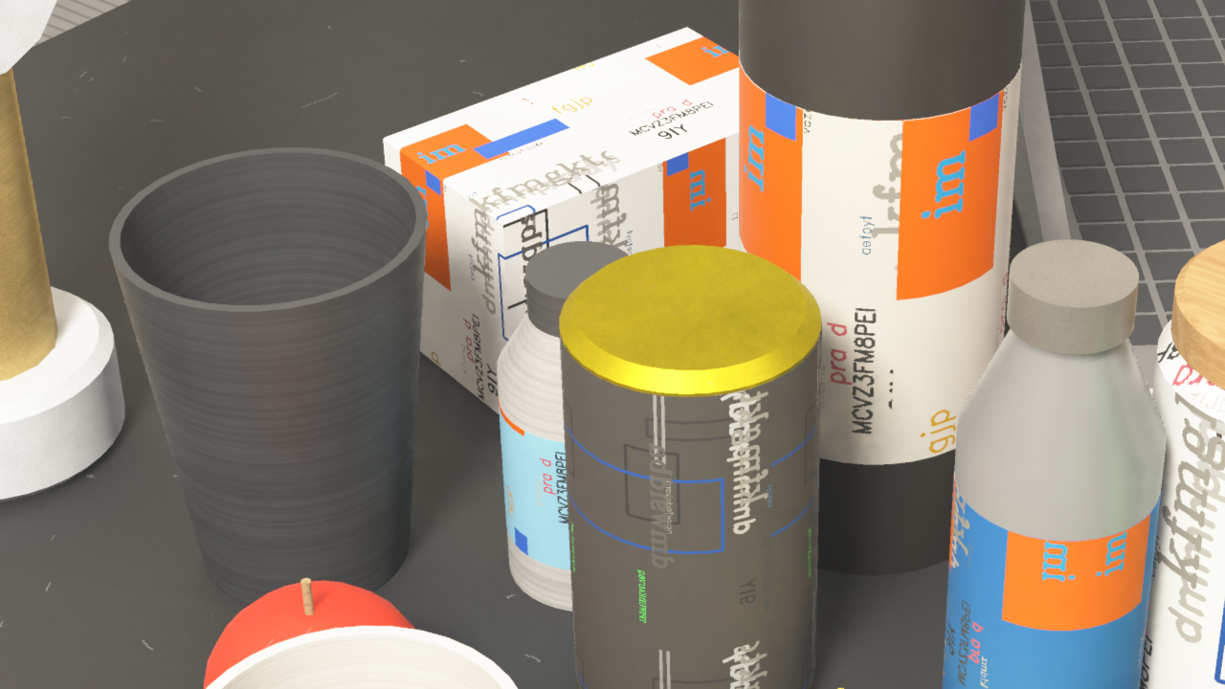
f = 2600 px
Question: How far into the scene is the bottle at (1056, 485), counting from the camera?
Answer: 61.6 centimetres

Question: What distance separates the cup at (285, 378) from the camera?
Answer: 69.1 centimetres

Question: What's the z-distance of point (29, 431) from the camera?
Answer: 78.2 centimetres

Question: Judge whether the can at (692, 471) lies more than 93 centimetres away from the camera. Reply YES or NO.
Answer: NO

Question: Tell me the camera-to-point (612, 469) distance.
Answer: 64.9 centimetres

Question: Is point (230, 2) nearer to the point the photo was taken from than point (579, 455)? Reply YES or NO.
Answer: NO

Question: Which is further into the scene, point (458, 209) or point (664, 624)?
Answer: point (458, 209)

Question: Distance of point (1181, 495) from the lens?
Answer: 64.1 centimetres

